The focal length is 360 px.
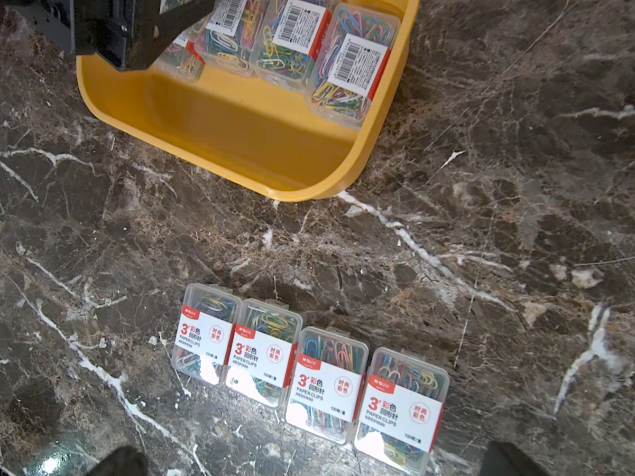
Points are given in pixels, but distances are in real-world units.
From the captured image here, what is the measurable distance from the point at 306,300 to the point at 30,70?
39.3cm

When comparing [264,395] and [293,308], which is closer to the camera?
[264,395]

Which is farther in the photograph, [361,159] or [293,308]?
[293,308]

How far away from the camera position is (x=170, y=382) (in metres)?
0.319

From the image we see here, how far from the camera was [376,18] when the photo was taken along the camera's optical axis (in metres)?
0.248

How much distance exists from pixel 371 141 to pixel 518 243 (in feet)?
0.384

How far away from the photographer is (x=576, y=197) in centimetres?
23.0

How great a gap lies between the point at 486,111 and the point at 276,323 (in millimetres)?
205

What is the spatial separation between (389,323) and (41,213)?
0.382 meters

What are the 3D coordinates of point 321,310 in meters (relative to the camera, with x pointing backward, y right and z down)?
(-0.278, 0.003, 0.054)

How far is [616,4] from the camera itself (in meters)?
0.231

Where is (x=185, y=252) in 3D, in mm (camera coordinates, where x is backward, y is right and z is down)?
(-321, -120, 13)

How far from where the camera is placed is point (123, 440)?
333 millimetres

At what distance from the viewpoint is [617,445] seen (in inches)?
8.42

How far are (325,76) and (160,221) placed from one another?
19.2 centimetres

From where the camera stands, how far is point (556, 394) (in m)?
0.226

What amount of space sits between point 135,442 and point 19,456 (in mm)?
170

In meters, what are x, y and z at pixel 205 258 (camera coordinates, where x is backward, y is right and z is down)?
(-0.314, -0.100, 0.018)

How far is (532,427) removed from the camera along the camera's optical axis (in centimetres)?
22.9

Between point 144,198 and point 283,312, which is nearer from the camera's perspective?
point 283,312

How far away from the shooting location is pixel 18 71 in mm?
403

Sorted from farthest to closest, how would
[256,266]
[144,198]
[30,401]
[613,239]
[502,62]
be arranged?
[30,401] → [144,198] → [256,266] → [502,62] → [613,239]

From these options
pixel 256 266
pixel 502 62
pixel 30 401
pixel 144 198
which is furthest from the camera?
pixel 30 401
